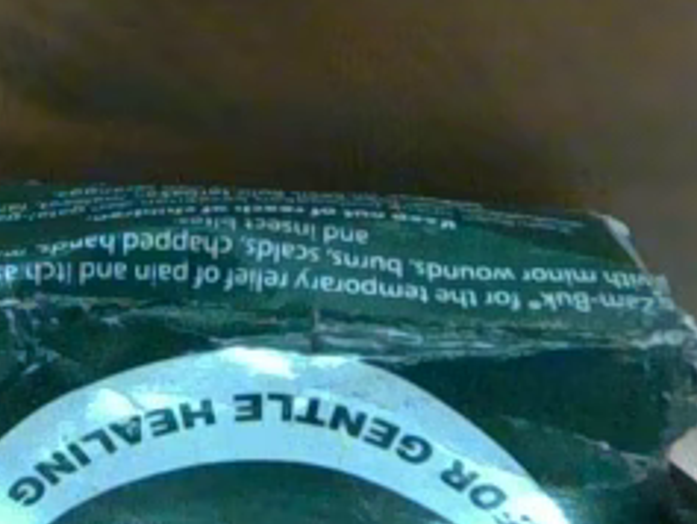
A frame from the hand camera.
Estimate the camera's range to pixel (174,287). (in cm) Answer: It's about 6.8cm away.
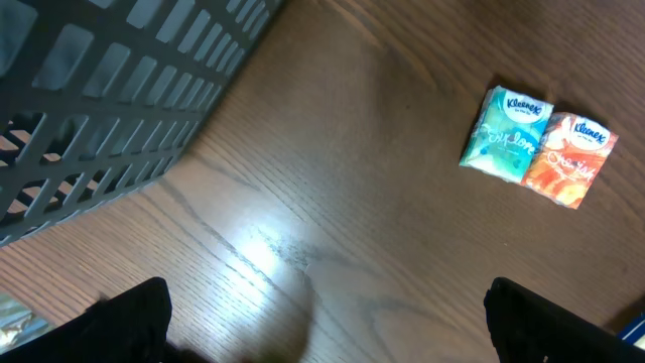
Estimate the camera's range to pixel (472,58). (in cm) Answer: It's about 30.7cm away.
